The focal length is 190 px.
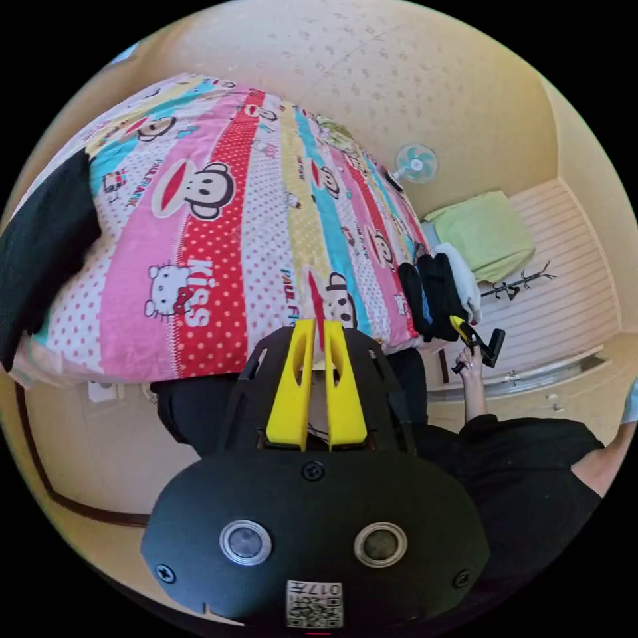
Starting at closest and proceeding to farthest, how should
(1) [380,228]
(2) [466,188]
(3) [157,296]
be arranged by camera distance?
(3) [157,296], (1) [380,228], (2) [466,188]

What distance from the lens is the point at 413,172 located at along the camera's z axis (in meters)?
1.378

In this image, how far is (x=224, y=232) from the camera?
0.369 metres

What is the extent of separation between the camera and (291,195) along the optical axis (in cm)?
54.9

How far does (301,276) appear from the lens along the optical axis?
47.7 cm

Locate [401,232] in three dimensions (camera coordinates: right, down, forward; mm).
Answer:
(539, -641, 1142)

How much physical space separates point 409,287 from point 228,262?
81.7 cm

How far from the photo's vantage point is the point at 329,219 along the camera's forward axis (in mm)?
657

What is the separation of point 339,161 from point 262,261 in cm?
108.5

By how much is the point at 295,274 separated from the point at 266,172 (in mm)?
423

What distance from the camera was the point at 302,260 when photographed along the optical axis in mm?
499

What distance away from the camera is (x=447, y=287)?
2.622 ft

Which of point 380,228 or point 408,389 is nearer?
point 408,389

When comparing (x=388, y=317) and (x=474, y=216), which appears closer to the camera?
(x=388, y=317)

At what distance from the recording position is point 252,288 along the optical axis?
0.379 meters

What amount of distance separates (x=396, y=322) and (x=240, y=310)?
0.597 m

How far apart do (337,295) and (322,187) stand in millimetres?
543

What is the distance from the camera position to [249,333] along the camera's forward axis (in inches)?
14.08

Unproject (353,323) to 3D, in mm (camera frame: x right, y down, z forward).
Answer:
(91, -3, 553)

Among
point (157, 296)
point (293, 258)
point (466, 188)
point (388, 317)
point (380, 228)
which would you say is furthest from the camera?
point (466, 188)

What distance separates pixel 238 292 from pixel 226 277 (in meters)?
0.041

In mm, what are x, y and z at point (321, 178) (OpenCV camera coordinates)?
(-6, -687, 722)

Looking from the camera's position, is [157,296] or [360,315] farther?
[360,315]
